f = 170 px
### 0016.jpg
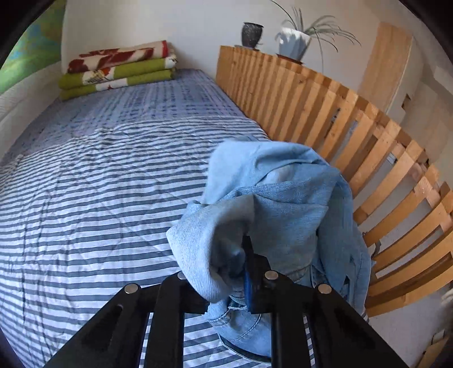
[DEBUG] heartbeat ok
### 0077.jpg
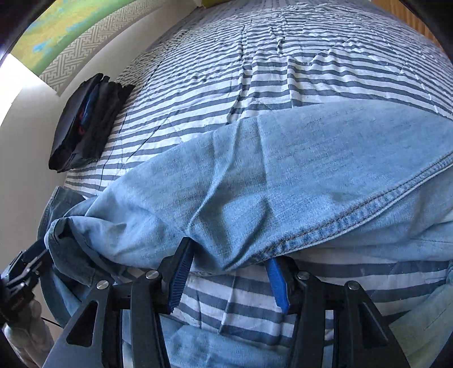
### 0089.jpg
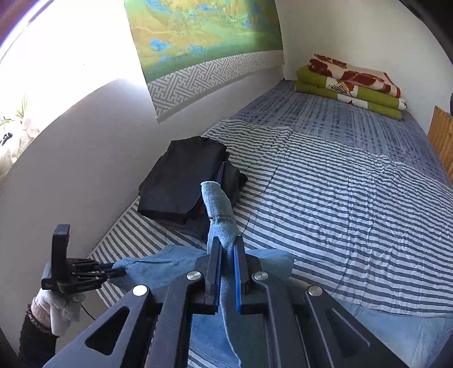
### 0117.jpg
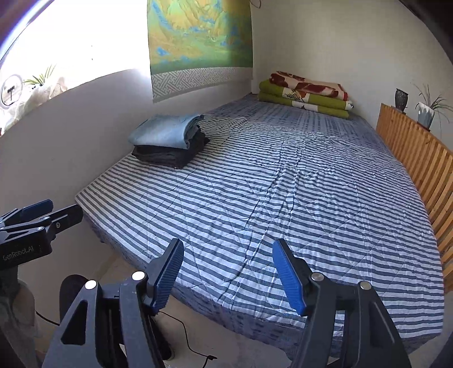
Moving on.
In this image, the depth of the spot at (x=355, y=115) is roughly 132.8 cm.
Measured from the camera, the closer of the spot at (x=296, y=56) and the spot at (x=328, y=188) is the spot at (x=328, y=188).
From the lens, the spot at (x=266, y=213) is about 40.9 cm away.
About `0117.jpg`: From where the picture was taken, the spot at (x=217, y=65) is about 105.8 cm away.
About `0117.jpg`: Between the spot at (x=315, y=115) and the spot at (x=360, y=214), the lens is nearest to the spot at (x=360, y=214).
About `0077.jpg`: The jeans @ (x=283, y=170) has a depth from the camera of 10.4 cm.
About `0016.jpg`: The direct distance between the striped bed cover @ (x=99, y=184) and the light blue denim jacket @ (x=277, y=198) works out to 37.1 cm.
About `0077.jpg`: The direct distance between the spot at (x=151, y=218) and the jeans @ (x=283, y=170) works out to 10.4 cm.
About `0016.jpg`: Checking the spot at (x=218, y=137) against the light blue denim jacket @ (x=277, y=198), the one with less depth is the light blue denim jacket @ (x=277, y=198).
